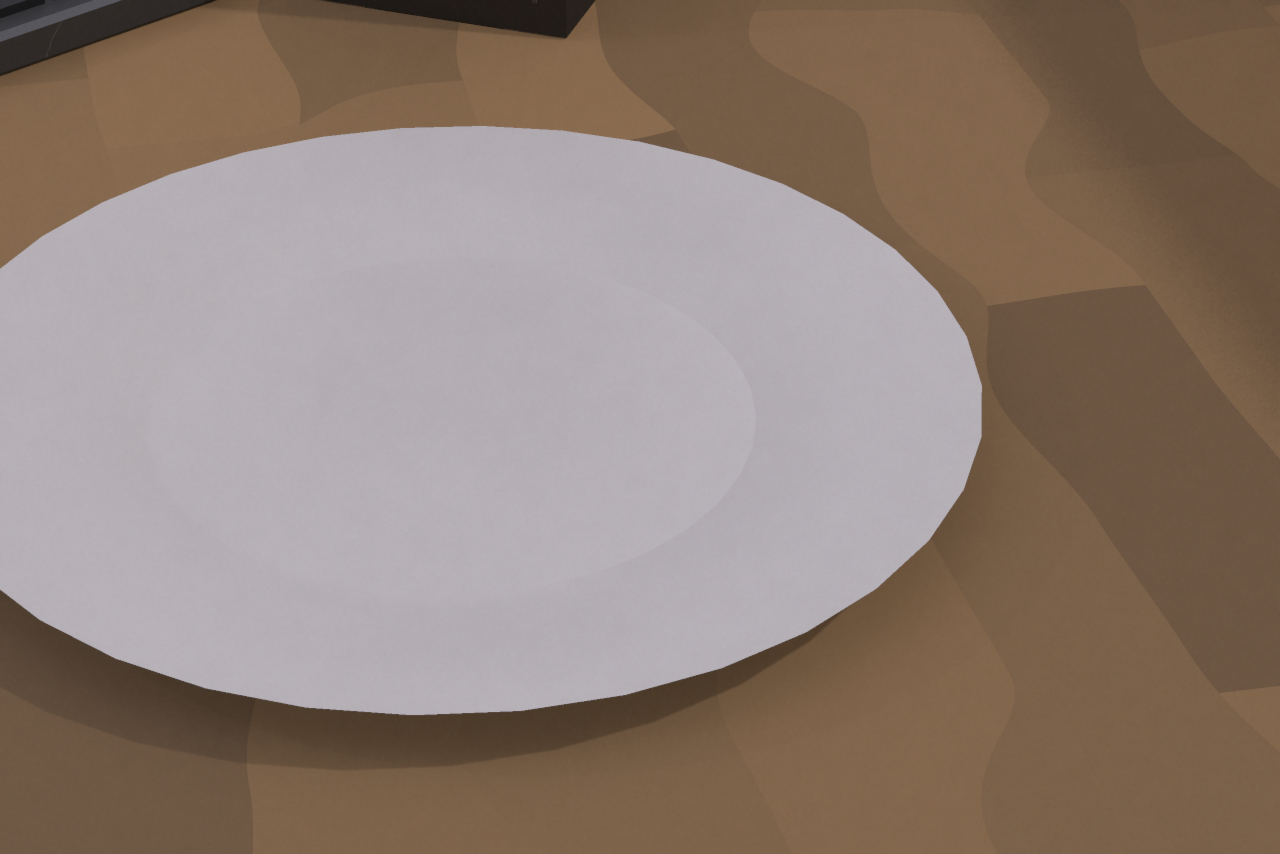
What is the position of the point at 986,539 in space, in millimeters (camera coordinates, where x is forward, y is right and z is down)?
(698, 81, 26)

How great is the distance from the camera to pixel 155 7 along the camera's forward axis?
913 mm

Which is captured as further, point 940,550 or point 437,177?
point 437,177

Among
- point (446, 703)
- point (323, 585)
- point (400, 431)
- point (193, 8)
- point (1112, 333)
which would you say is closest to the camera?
point (446, 703)

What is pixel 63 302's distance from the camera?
759 mm

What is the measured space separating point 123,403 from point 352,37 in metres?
0.215

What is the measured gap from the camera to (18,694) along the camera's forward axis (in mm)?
648

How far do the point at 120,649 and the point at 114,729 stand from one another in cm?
1.7

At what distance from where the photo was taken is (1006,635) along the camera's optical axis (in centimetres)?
66.8

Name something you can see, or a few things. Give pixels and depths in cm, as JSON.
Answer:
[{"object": "plate", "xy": [466, 419], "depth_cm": 73.1}]

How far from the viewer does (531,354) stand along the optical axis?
0.755 m

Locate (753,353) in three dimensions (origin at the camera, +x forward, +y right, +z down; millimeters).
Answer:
(754, 29, -19)

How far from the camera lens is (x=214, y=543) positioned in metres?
0.686

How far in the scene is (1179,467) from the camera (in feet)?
2.375

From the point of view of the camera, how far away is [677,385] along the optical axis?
2.442 feet

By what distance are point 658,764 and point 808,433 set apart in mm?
119

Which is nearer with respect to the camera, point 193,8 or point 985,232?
point 985,232

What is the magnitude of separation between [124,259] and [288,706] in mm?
178
